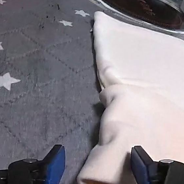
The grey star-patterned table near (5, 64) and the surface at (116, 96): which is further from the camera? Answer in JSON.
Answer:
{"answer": "grey star-patterned table near (5, 64)"}
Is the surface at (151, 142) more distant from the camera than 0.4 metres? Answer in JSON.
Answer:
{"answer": false}
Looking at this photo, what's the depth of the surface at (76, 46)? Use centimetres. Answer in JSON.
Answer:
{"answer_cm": 30.6}
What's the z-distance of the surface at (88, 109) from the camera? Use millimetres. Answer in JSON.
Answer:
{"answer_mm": 225}
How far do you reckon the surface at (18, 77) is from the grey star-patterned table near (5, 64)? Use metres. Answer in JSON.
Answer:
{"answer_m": 0.026}
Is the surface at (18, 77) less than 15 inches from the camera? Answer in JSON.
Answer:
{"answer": true}
